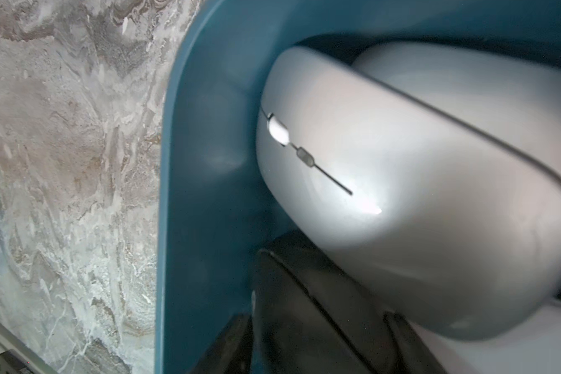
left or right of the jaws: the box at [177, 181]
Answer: left
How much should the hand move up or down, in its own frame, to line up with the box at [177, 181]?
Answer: up 0.038 meters
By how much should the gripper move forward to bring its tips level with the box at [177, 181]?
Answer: around 0.027 meters
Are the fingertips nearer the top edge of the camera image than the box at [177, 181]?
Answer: no
